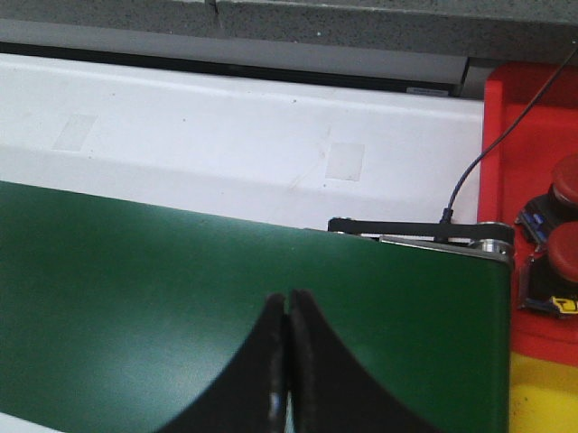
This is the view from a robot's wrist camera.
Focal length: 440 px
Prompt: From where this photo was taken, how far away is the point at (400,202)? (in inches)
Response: The camera is 15 inches from the point at (400,202).

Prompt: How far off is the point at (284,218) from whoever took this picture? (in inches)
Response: About 15 inches.

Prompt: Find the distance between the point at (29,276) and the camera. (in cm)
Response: It's roughly 30 centimetres from the lens.

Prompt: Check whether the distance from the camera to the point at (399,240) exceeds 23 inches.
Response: No

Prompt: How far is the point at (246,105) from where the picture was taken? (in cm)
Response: 45 centimetres, roughly.

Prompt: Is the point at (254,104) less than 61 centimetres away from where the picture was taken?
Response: Yes

